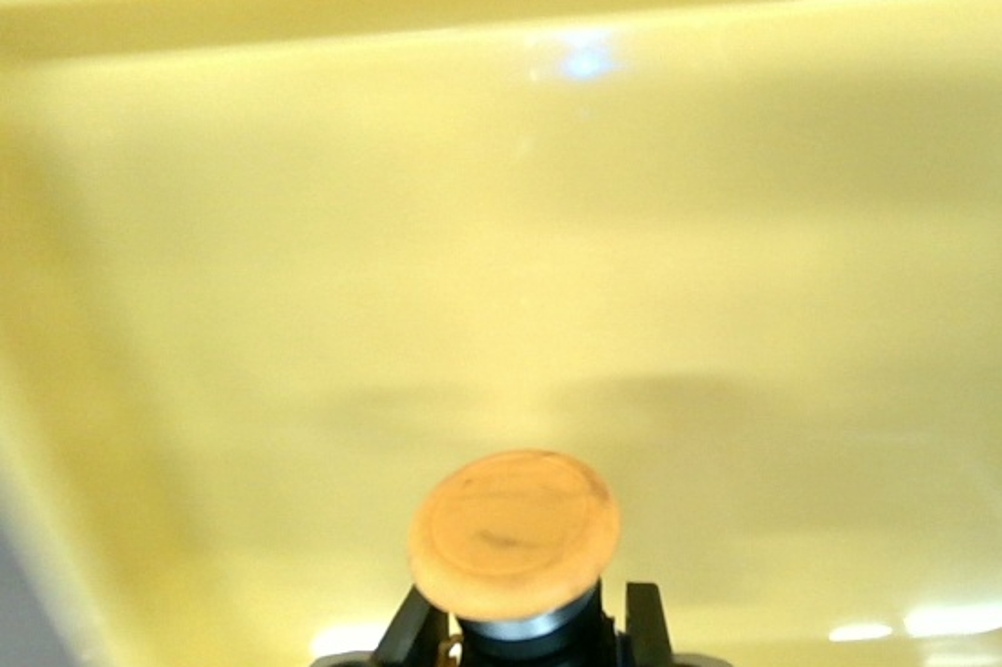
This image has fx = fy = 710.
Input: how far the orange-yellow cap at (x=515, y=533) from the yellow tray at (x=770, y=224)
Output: 10.2 cm.
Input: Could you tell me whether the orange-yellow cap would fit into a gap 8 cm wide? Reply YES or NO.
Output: YES.
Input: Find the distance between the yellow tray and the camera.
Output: 17.8 cm.
